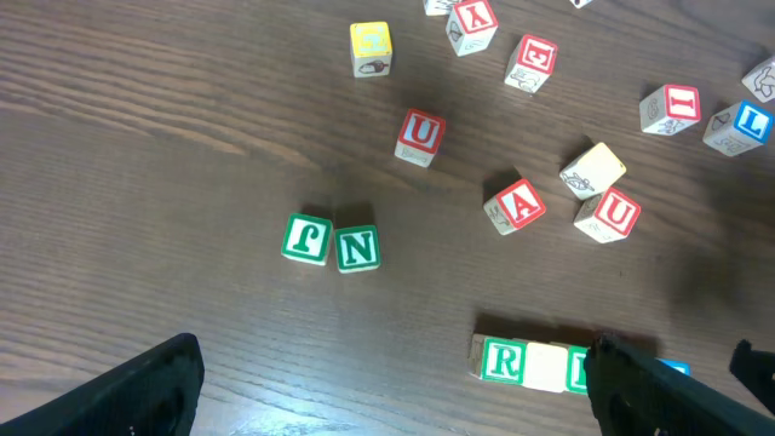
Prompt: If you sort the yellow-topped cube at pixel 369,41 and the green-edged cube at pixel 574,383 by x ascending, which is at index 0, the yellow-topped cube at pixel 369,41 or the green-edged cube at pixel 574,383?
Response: the yellow-topped cube

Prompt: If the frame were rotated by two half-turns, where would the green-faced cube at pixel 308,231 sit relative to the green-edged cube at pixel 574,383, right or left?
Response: left

